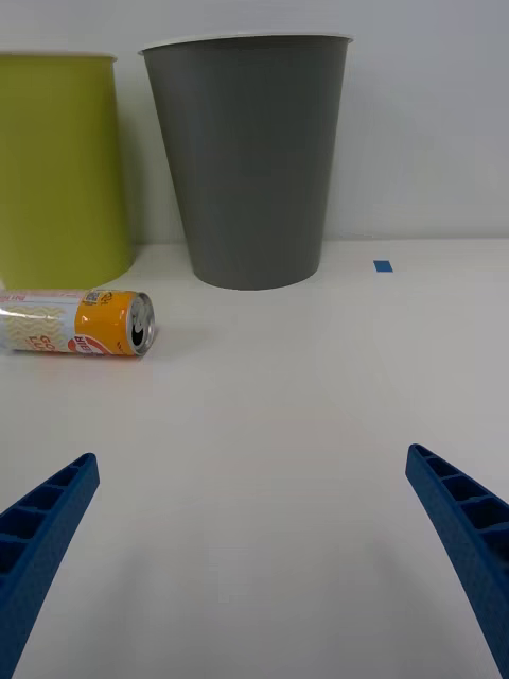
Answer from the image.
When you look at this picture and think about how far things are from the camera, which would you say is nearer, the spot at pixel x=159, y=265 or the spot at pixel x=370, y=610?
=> spot at pixel x=370, y=610
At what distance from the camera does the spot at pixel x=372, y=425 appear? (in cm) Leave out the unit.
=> 26.9
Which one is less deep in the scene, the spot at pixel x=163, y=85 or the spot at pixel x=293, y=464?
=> spot at pixel x=293, y=464
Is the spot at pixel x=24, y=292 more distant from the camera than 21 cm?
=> Yep.
